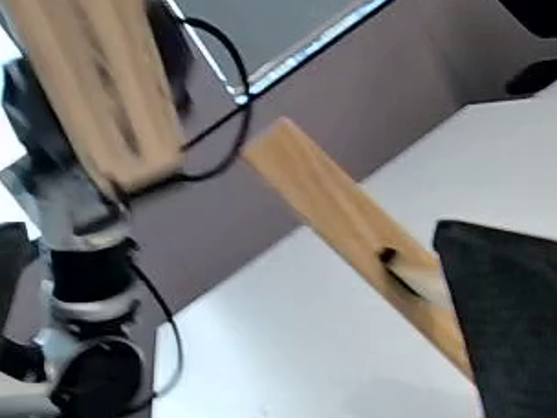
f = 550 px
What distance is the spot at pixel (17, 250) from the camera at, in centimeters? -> 8.9 cm
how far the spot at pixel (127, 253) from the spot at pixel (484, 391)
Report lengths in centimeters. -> 33.7 cm
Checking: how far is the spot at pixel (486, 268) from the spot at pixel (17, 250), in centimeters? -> 7.4 cm
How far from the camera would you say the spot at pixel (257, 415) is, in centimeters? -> 52.4 cm
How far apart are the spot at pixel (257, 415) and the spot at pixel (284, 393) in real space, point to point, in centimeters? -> 3.3 cm
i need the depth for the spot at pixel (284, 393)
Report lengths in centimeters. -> 53.1 cm
